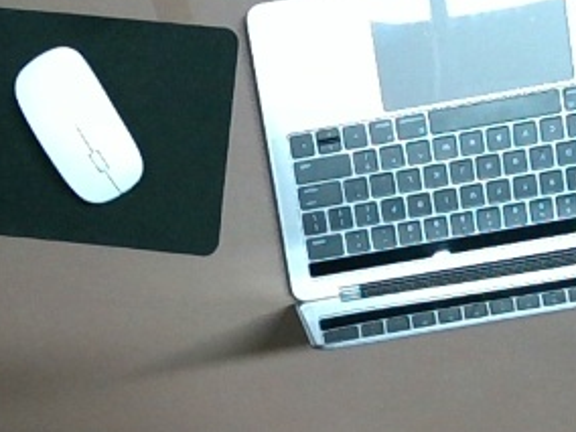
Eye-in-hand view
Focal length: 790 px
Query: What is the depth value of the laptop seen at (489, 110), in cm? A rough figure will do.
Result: 57 cm
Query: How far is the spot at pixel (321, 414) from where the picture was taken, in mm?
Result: 584 mm
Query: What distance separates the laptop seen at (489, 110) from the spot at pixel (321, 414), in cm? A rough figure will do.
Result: 25 cm
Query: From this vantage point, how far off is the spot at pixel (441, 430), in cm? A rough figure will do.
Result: 59 cm
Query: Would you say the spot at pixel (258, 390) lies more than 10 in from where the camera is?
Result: Yes
